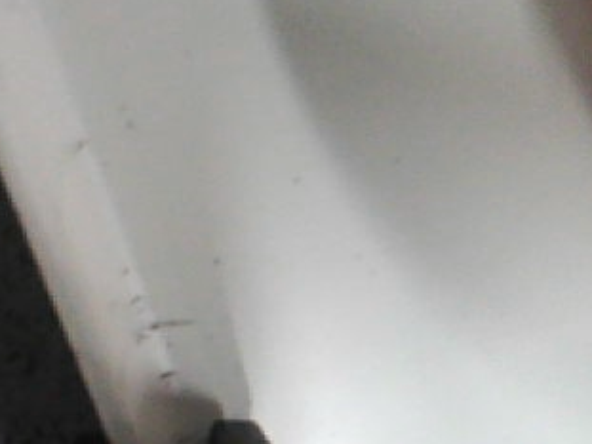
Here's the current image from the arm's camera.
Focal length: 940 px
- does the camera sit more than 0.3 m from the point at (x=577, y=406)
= Nope.
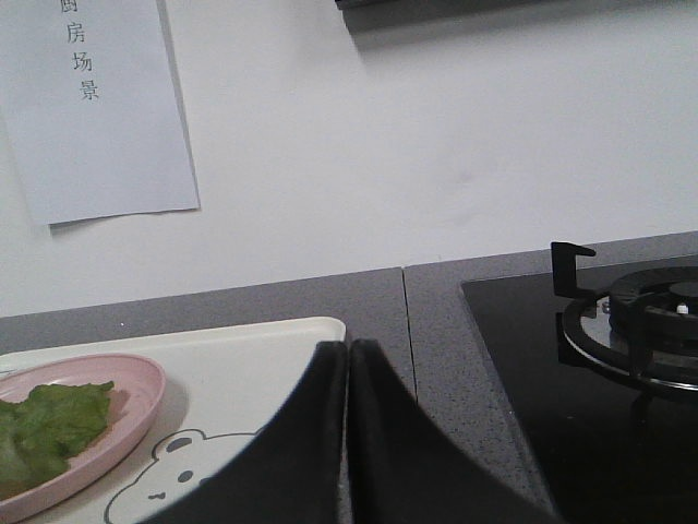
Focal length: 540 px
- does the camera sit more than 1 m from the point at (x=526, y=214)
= Nope.
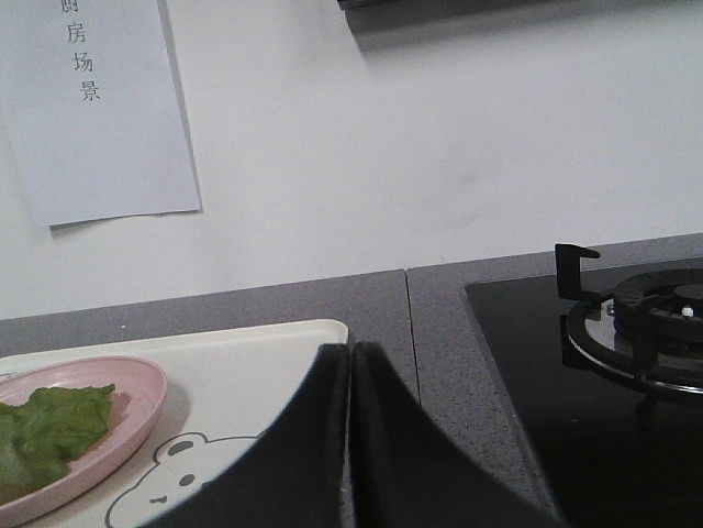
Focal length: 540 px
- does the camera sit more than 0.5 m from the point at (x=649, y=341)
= Nope.
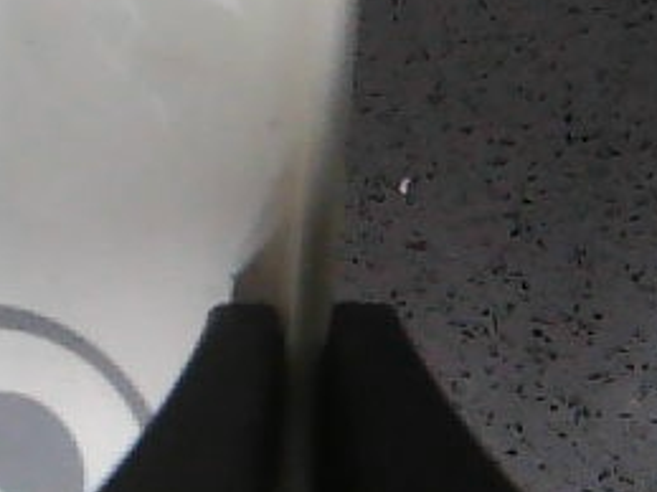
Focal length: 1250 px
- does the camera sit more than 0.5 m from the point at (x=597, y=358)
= Nope.
